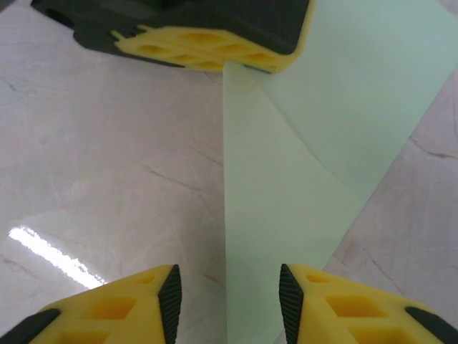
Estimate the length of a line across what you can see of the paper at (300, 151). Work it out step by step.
Physical size ≈ 7.9 cm
Edges: (223, 101), (369, 196)
Apparent size = √((369 - 223)² + (196 - 101)²) = 174 px
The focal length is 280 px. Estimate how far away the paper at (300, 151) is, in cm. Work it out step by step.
Depth = focal length · physical size / apparent size = 280 · 7.9 / 174 = 12.7 cm
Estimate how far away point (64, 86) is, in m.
0.13
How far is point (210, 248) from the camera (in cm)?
12.1
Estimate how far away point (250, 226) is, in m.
0.12
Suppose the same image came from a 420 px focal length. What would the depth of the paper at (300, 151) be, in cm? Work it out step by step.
Depth = focal length · physical size / apparent size = 420 · 7.9 / 174 = 19.1 cm
